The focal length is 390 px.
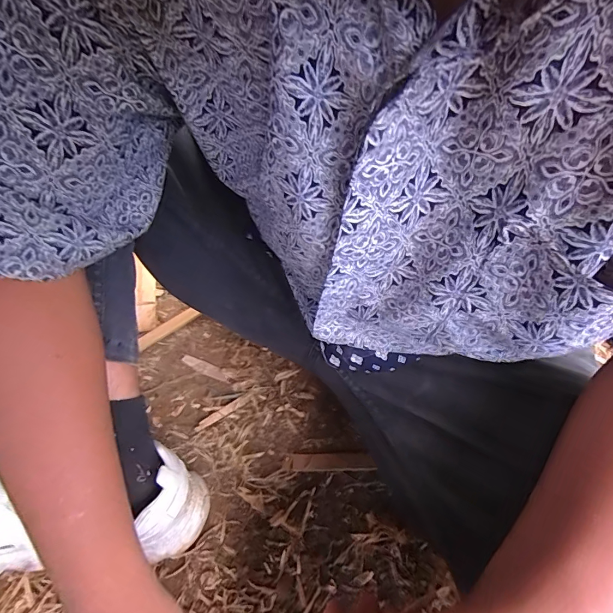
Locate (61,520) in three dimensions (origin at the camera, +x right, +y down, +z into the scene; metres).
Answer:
(-0.141, 0.123, 0.224)

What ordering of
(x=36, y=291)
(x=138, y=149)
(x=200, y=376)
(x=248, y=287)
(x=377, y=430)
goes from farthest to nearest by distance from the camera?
1. (x=200, y=376)
2. (x=248, y=287)
3. (x=377, y=430)
4. (x=138, y=149)
5. (x=36, y=291)

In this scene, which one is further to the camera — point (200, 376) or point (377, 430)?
point (200, 376)

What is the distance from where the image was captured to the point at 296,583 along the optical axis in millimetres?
358

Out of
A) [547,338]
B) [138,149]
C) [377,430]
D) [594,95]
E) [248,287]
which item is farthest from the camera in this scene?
[248,287]

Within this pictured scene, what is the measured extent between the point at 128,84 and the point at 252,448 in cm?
37.6

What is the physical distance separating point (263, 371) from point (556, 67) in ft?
1.480

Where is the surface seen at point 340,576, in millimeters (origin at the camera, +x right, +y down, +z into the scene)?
(31, 249, 360)

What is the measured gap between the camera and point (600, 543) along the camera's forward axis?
185 millimetres

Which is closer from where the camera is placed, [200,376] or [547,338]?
[547,338]

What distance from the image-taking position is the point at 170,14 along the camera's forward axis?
7.47 inches

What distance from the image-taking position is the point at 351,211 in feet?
0.673

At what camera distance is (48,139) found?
20.0 cm

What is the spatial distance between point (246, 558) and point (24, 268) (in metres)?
0.318

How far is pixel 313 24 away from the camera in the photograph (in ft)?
0.539

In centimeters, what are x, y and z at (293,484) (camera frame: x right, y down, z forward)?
(-1.4, 19.3, 42.4)

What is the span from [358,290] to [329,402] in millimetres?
269

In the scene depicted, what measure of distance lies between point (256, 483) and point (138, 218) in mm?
298

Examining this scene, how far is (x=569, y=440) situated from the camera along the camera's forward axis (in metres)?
0.234

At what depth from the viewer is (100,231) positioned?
0.241 meters

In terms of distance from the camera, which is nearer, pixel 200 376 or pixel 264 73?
pixel 264 73

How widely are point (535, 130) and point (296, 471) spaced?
1.270ft

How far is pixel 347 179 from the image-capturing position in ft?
0.688
